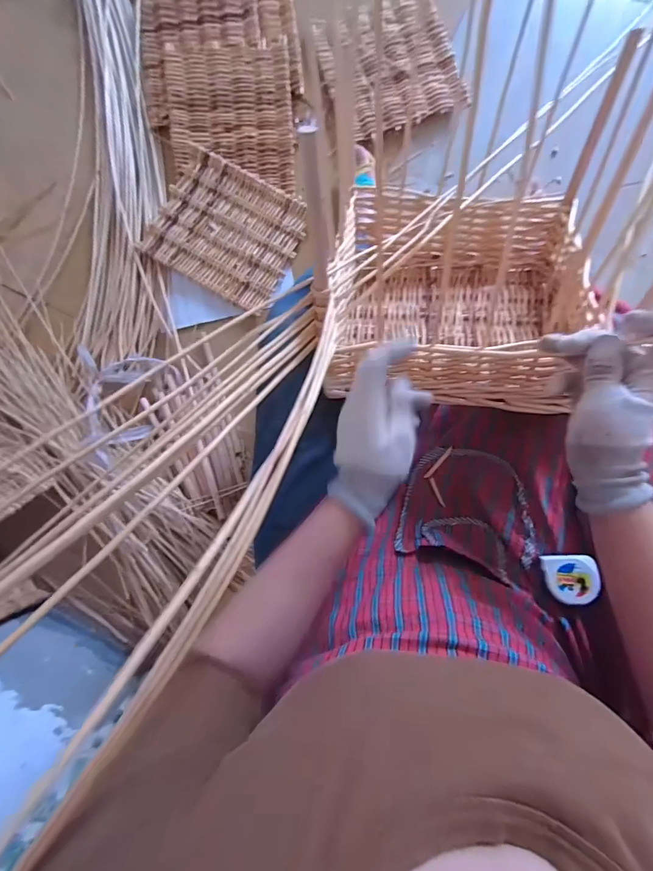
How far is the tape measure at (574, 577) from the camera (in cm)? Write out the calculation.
Endpoints: (543, 579), (601, 579)
Physical size ~ 6.3 cm
Apparent size = 601 - 543 = 58 px
Focal length ~ 390 px
Distance from the camera = focal length * physical size / apparent size = 390 * 6.3 / 58 = 42.4 cm
